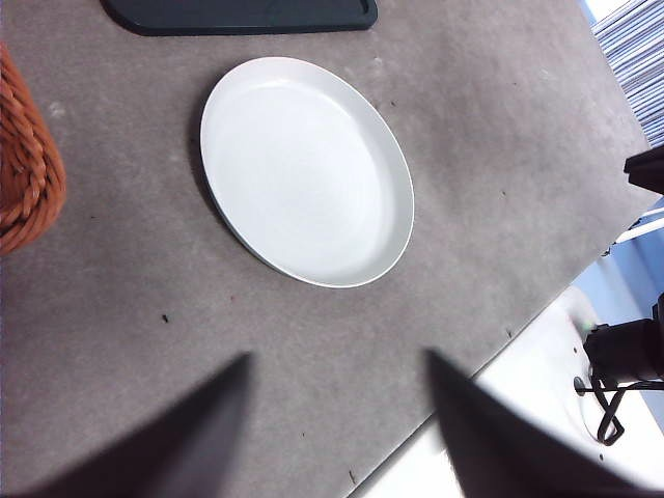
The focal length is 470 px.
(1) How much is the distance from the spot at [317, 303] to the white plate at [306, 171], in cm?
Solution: Approx. 10.3cm
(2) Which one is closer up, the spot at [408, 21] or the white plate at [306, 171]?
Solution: The white plate at [306, 171]
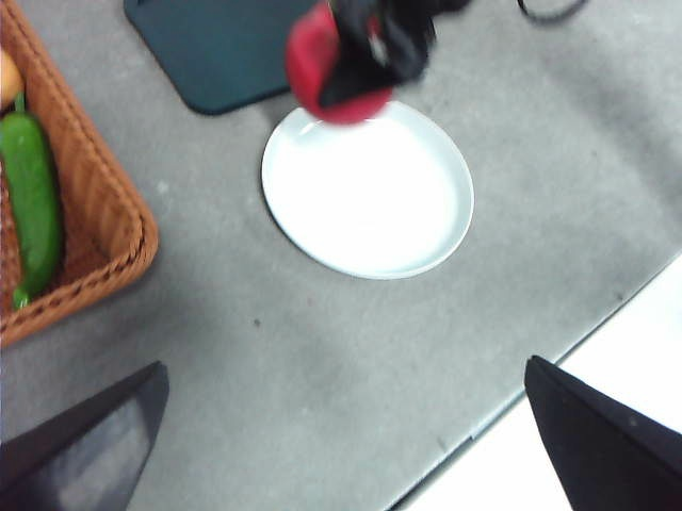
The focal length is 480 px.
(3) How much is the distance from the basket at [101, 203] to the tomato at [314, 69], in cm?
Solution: Approx. 16.8cm
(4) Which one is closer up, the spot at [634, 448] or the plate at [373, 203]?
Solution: The spot at [634, 448]
